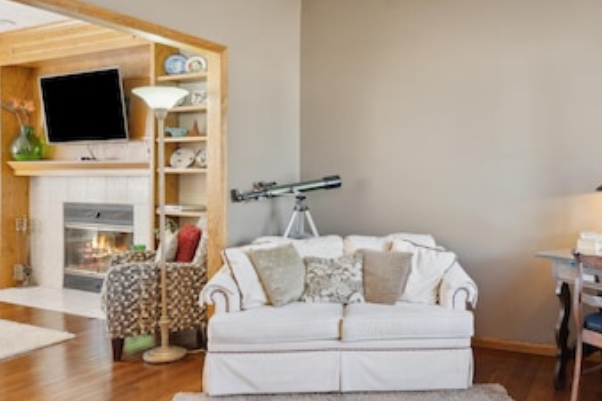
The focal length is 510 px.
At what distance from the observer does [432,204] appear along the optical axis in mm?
3961

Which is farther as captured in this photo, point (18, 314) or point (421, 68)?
point (18, 314)

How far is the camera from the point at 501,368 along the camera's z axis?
10.9 ft

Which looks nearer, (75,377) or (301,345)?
(301,345)

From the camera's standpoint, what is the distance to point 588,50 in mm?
3236

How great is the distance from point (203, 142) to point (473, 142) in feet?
8.03

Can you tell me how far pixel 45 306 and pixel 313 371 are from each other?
3571 mm

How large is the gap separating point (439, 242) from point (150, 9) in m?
2.60

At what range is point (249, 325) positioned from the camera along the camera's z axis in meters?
3.10

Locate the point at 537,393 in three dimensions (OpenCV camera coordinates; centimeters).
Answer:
(145, 118, 290)

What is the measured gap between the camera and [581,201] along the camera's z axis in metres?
3.30

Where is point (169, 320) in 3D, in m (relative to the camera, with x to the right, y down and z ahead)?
(-0.90, 0.86, 3.95)

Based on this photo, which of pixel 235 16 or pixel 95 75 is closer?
pixel 235 16

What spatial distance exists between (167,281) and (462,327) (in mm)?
2172

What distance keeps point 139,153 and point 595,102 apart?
4.42 meters

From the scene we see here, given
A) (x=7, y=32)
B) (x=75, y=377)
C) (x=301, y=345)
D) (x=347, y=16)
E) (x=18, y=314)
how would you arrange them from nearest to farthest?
1. (x=301, y=345)
2. (x=75, y=377)
3. (x=347, y=16)
4. (x=18, y=314)
5. (x=7, y=32)

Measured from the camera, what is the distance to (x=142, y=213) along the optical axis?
5.57 metres

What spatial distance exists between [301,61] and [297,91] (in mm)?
278

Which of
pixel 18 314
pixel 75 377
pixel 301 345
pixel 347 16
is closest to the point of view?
pixel 301 345

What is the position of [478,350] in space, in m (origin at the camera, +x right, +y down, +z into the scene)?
(1.37, 1.15, 3.70)

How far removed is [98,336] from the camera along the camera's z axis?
454 centimetres

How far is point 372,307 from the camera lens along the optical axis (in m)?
3.19

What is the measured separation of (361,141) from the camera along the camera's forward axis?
14.1 feet
